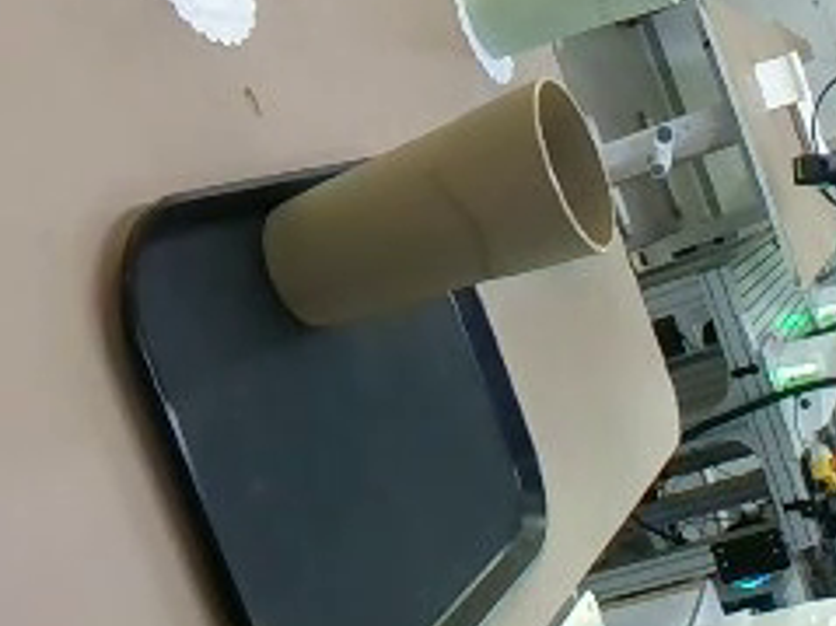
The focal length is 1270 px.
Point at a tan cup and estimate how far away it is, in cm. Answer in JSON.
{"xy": [498, 194], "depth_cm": 55.0}
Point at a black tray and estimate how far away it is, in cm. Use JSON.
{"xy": [358, 466], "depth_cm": 64.0}
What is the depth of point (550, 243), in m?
0.557
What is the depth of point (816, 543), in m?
2.592
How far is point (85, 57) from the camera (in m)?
0.525
